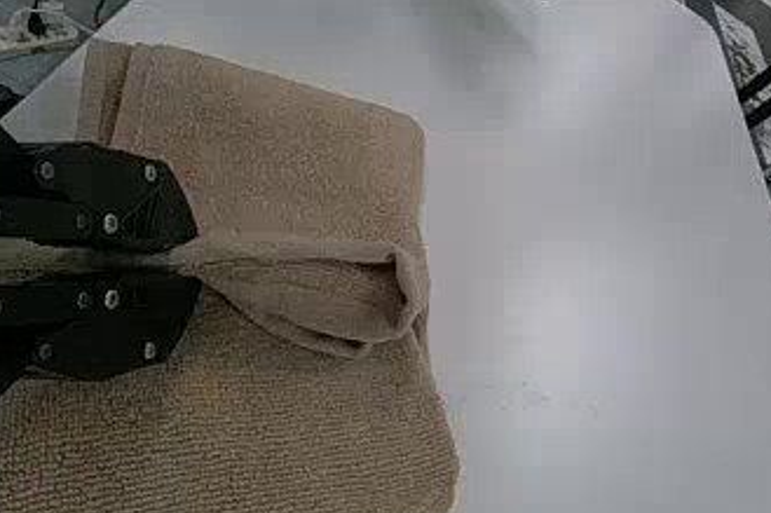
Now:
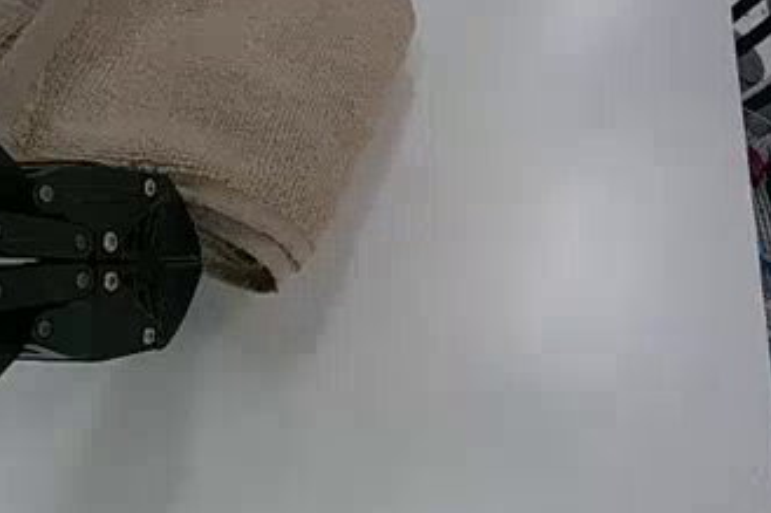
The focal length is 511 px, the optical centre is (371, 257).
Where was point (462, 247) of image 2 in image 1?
[639, 409]
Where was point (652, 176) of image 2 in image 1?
[747, 332]
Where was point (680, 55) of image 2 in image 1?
[739, 219]
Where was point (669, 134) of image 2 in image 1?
[749, 292]
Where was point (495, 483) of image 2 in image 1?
out of view
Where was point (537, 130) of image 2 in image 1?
[663, 297]
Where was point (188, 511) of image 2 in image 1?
out of view
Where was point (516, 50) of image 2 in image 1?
[633, 226]
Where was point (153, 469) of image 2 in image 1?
out of view
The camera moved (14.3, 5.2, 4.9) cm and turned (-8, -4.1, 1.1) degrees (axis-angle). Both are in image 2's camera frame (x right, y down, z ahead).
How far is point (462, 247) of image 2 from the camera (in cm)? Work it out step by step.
Match in image 1: (639, 409)
Lens distortion: small
Corrected for the turn = (639, 409) rotated by (8, 4.1, -1.1) degrees = (681, 333)
Disparity in x = 681 - 462 = 219 px
Pixels from centre = 681 - 371 = 310 px
Depth = (focal length × move right - pixels from centre × move ahead) / disparity = (511 × 14.3 - 310 × 4.9) / 219 = (7307.3 - 1519) / 219 = 5788.3 / 219 = 26.4 cm
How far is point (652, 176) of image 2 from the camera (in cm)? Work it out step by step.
Match in image 1: (747, 332)
Lens distortion: small
Corrected for the turn = (747, 332) rotated by (8, 4.1, -1.1) degrees = (803, 254)
Disparity in x = 803 - 652 = 151 px
Pixels from centre = 803 - 371 = 432 px
Depth = (focal length × move right - pixels from centre × move ahead) / disparity = (511 × 14.3 - 432 × 4.9) / 151 = (7307.3 - 2116.8) / 151 = 5190.5 / 151 = 34.4 cm
